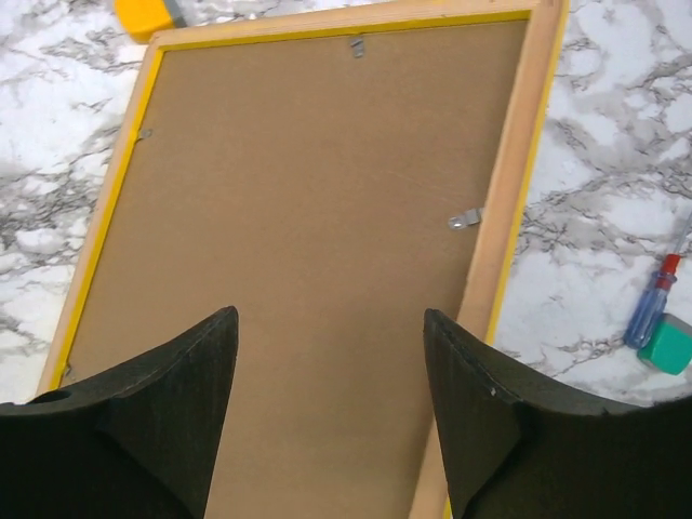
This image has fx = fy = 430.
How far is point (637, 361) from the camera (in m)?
0.426
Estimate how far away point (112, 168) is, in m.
0.361
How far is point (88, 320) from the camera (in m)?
0.350
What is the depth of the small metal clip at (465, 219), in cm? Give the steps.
True size: about 1.9 cm
Edge pixels: (448, 226), (482, 213)
Size in the image = sqrt((482 - 448)^2 + (226 - 213)^2) = 36 px
Distance from the camera = focal length * true size / size in the image = 430 * 1.9 / 36 = 22.7 cm
